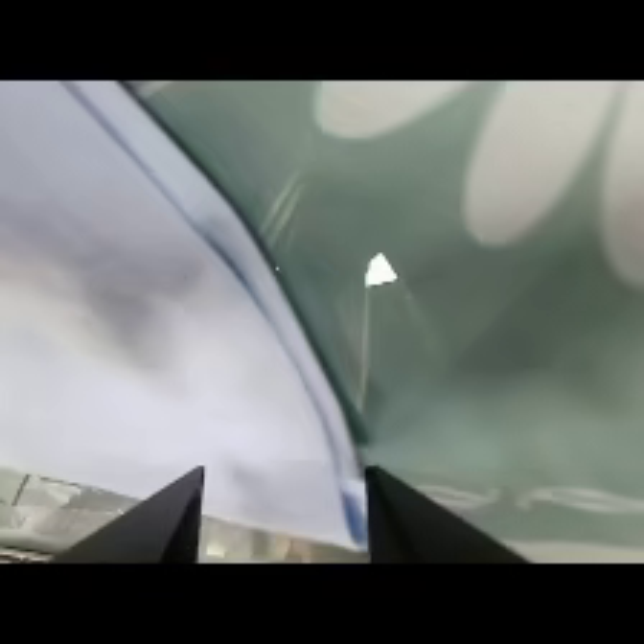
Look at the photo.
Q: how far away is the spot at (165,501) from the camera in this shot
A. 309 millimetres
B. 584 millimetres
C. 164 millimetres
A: C.
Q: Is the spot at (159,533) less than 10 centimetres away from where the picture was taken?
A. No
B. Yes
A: A.
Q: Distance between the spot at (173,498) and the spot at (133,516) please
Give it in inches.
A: 0.6 inches.
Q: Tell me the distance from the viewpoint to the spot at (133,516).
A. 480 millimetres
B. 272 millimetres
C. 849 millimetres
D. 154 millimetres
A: D.
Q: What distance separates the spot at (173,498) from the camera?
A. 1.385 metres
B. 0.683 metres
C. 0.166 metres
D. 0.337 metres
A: C.
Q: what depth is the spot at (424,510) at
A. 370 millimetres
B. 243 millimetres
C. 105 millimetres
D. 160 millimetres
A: D.
